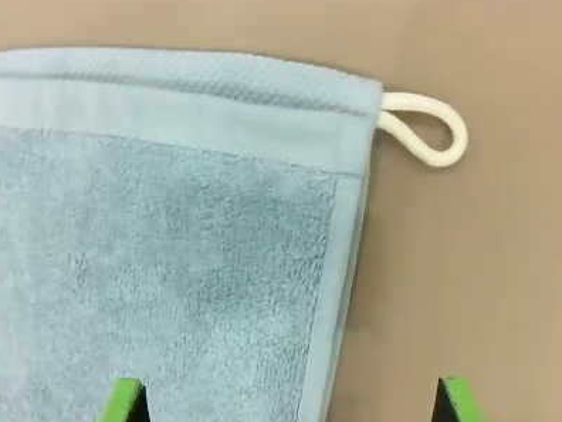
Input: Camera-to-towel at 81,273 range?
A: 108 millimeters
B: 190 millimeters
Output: B
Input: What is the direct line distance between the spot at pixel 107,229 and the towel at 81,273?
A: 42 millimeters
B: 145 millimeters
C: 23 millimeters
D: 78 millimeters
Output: C
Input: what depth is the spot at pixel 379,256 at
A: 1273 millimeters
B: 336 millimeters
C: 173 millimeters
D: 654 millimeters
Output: C
